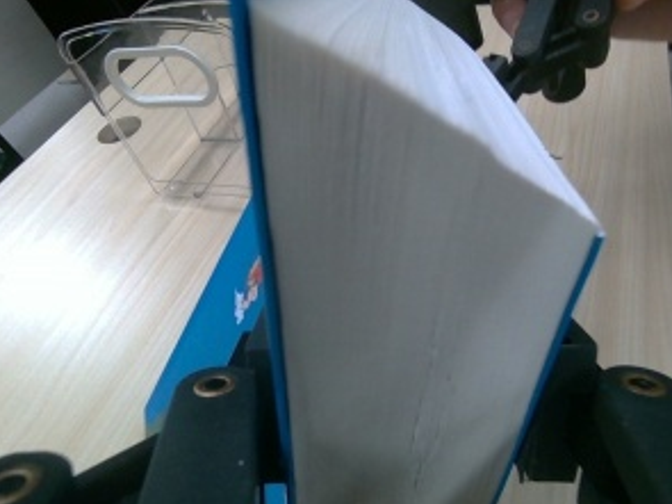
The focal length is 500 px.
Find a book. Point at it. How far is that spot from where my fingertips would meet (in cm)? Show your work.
Where the fingertips would meet: at (395, 304), depth: about 11.4 cm
Book: at (431, 233), depth: about 5.7 cm
Ahead = object depth - fingertip depth = 5.7 - 11.4 = -5.7 cm
Right of the fingertips: about -0.1 cm
Down from the fingertips: about -1.2 cm
Total distance = sqrt(ahead^2 + right^2 + down^2) = sqrt((-5.7)^2 + (-0.1)^2 + (-1.2)^2) = 5.8 cm
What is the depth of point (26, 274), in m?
0.398
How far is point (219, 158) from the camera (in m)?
0.450
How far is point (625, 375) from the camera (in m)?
0.074
